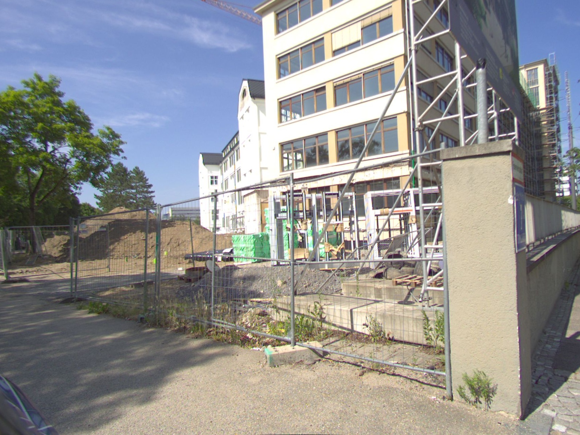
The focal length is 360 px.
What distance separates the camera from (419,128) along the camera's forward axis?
4.38 m

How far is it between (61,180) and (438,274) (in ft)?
80.8

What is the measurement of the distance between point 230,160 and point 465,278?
233ft

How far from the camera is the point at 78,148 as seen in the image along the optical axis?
22.2 m

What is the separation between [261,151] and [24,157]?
26363mm

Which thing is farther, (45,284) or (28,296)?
(45,284)

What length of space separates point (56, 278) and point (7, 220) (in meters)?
55.2

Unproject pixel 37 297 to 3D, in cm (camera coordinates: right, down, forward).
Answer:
(-709, 218, 1044)

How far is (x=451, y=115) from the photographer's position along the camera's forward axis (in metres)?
4.18

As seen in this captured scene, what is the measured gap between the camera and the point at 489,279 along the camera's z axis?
6.77 meters

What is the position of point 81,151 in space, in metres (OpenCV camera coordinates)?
(-12.50, -3.87, 22.19)

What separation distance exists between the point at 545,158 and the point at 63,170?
70599 millimetres

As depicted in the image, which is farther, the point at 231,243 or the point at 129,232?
the point at 129,232

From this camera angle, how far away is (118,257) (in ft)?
72.5

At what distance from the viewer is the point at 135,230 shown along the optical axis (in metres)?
24.5

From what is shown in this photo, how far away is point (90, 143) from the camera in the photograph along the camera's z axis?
23.3 metres

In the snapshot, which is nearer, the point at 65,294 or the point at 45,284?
the point at 65,294

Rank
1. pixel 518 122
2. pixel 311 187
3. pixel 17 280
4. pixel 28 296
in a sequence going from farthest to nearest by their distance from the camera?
1. pixel 311 187
2. pixel 17 280
3. pixel 28 296
4. pixel 518 122

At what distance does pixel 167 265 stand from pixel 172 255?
4.65m

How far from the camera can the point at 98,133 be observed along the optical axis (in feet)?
83.0

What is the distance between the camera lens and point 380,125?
482 centimetres

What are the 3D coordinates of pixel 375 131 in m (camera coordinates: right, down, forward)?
(1.14, -1.11, 4.77)

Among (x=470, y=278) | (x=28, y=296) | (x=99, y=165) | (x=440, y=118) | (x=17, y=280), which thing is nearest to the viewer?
(x=440, y=118)
